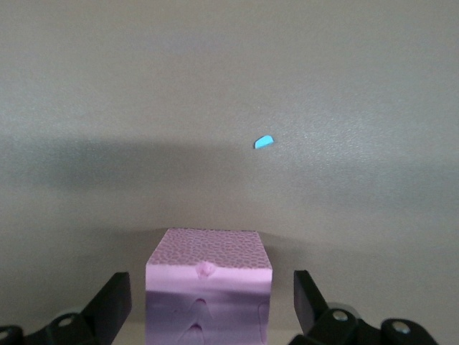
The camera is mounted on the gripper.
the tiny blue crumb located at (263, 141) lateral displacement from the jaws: right 32 mm
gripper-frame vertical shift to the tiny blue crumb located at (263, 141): up 78 mm
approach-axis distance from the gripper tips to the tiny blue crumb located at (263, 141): 26 mm
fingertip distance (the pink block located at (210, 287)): 36 mm
